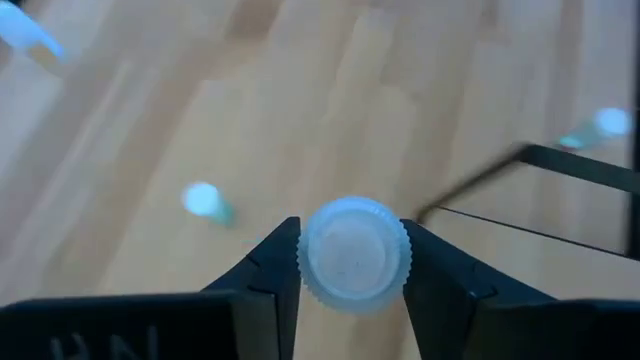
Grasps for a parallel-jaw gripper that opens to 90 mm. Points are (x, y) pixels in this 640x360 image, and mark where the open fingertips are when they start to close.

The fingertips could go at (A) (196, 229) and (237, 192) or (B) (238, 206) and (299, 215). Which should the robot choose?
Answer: A

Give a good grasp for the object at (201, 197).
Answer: [[196, 228], [229, 186]]

